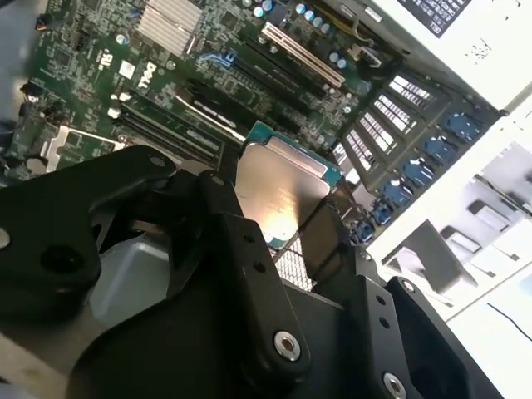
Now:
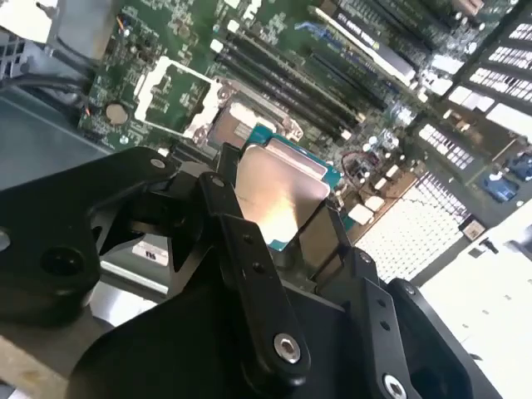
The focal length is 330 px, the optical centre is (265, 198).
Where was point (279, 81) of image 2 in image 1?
[179, 139]
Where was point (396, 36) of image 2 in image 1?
[278, 101]
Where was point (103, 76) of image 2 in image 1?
[21, 134]
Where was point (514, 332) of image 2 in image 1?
hidden
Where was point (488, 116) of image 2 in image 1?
[347, 179]
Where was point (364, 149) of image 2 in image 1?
hidden
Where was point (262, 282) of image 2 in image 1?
on the gripper
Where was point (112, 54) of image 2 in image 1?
[26, 116]
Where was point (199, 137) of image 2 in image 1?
hidden
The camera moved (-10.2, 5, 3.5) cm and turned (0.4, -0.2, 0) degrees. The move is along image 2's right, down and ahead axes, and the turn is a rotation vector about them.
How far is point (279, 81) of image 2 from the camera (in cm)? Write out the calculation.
Same point in image 1: (179, 139)
Lens distortion: small
Without the rotation = (179, 139) rotated by (-0.4, 0.2, 0) degrees = (180, 141)
Disparity in x = 180 - 279 = -99 px
Pixels from centre = 180 - 265 = -85 px
Depth = (focal length * move right - pixels from centre * move ahead) / disparity = (330 * (-10.2) - (-85) * 3.5) / (-99) = (-3366 - (-297.5)) / (-99) = -3068.5 / (-99) = 31.0 cm
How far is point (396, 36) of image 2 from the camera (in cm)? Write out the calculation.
Same point in image 1: (278, 101)
Lens distortion: small
Without the rotation = (278, 101) rotated by (-0.4, 0.2, 0) degrees = (279, 103)
Disparity in x = 279 - 396 = -117 px
Pixels from centre = 279 - 265 = 14 px
Depth = (focal length * move right - pixels from centre * move ahead) / disparity = (330 * (-10.2) - 14 * 3.5) / (-117) = (-3366 - 49) / (-117) = -3415 / (-117) = 29.2 cm
